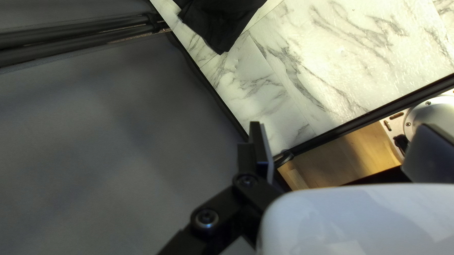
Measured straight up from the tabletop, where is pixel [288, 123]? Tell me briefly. Relative to the tabletop, the height of pixel [288, 123] is 0.0 cm.
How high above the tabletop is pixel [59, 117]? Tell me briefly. Measured up from the tabletop, pixel [59, 117] is at 35.5 cm.
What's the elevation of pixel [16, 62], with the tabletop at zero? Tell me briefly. Relative to the tabletop, the height of pixel [16, 62] is 33.9 cm.
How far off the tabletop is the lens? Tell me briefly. The camera is 61.0 cm above the tabletop.
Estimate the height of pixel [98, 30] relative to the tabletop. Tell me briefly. Measured up from the tabletop, pixel [98, 30] is at 18.1 cm.
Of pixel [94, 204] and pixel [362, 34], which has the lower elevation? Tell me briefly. The one that's lower is pixel [362, 34].
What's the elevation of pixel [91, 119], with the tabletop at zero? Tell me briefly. Relative to the tabletop, the height of pixel [91, 119] is 31.8 cm.
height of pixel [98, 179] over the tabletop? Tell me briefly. Relative to the tabletop, the height of pixel [98, 179] is 38.1 cm.
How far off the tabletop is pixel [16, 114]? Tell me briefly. Relative to the tabletop, the height of pixel [16, 114] is 39.6 cm.
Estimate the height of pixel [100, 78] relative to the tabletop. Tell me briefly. Measured up from the tabletop, pixel [100, 78] is at 24.6 cm.
